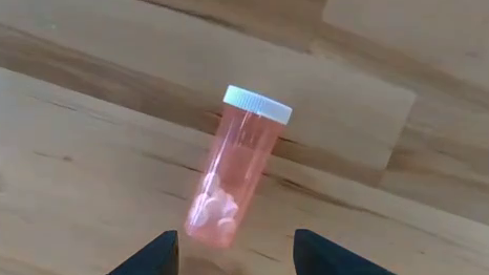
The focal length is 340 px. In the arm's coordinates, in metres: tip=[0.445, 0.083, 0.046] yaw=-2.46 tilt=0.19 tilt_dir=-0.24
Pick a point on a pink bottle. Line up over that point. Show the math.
Pink bottle: at (233, 168)
Going straight down, the gripper lands at: (244, 208)
Gap right in the picture ≈ -0.005 m
Gap up in the picture ≈ 0.018 m
Picture right, in the arm's axes = (cos(yaw), sin(yaw)) = (cos(-2.46), sin(-2.46)) = (-0.777, -0.630)
Picture up, in the arm's axes = (-sin(yaw), cos(yaw)) = (0.630, -0.777)
Move = gap right × picture right + gap up × picture up = -0.005 × (-0.777, -0.630) + 0.018 × (0.630, -0.777) = (0.015, -0.011) m
Goal = tip + move = (0.445, 0.083) + (0.015, -0.011) = (0.460, 0.072) m
Length of the move = √(0.015² + (-0.011)²) = 0.019 m
Lined up before the move (within 0.02 m)? 0.019 < 0.02, so yes
